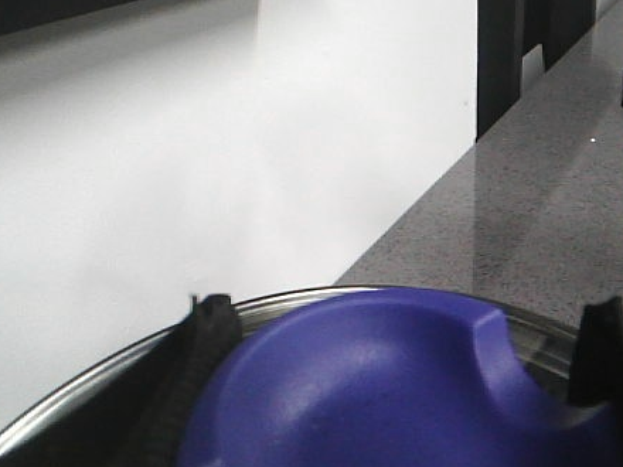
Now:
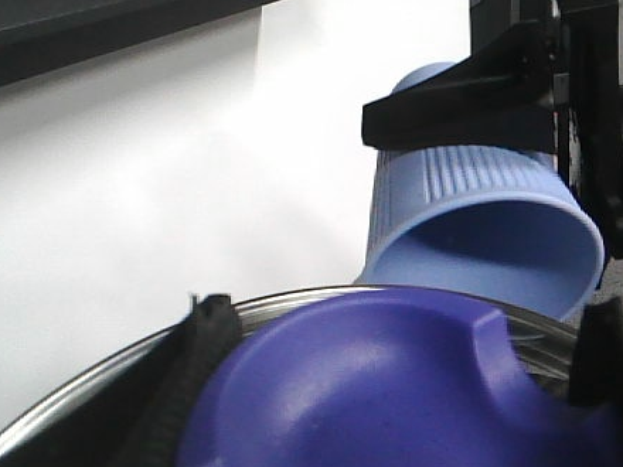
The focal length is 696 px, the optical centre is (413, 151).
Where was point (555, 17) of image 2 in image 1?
moved
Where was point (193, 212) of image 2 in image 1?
[188, 188]
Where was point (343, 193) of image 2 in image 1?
[344, 172]
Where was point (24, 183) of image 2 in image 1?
[7, 151]
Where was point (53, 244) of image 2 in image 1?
[38, 217]
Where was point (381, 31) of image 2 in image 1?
[387, 5]
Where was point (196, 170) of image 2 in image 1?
[191, 144]
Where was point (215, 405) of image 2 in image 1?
on the gripper
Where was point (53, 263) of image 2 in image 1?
[38, 238]
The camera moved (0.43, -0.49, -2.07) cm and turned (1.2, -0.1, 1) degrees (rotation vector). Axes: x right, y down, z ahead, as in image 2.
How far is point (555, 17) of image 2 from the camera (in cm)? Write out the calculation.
Same point in image 1: it moved, so can't triangulate
Depth by eye ≈ 24.5 cm
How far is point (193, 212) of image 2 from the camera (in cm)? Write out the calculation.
Same point in image 1: (188, 188)
Lens distortion: small
With the camera's turn undone = (188, 188) rotated by (-1.2, 0.1, -1) degrees = (190, 207)
Shift in y = 207 - 212 = -5 px, too small to triangulate
Depth by eye ≈ 44.7 cm
